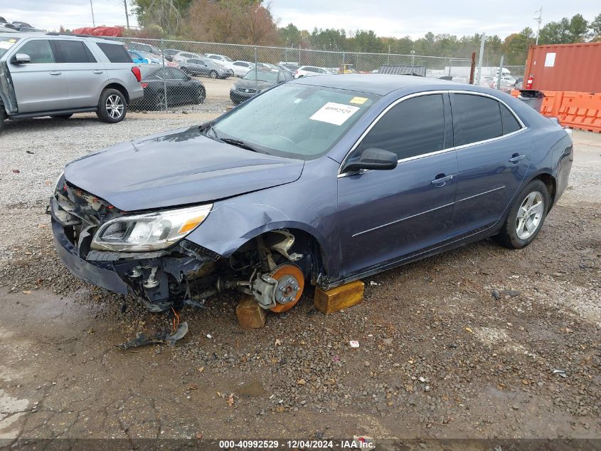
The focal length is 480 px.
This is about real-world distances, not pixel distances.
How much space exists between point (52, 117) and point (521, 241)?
11672 millimetres

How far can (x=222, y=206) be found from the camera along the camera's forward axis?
2.84 metres

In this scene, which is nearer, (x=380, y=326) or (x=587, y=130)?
(x=380, y=326)

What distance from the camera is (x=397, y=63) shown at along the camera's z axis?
22734 mm

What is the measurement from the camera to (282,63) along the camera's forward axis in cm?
2423

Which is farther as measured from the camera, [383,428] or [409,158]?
[409,158]

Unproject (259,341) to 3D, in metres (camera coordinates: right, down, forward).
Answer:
(-0.28, 0.78, 3.21)

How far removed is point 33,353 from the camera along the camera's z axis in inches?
118

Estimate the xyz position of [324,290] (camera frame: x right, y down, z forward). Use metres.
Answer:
(0.18, 0.48, 3.52)

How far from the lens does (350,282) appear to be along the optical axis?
362cm

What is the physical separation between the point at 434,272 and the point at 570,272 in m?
1.32

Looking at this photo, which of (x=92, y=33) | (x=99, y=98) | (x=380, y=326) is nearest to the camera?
(x=380, y=326)

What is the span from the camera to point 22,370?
2852mm

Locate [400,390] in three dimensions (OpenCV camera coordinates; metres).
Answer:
(0.59, 0.98, 2.84)

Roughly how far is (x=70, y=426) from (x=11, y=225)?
332 cm

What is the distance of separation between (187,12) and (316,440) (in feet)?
214

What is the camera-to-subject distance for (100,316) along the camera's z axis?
11.2 ft

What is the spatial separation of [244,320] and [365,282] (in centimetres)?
125

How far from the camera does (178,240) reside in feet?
8.92

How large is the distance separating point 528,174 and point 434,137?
4.24 ft

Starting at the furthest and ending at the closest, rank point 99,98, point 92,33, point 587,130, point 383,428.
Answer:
point 92,33
point 587,130
point 99,98
point 383,428

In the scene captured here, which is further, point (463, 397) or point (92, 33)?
point (92, 33)

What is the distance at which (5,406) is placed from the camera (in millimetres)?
2562
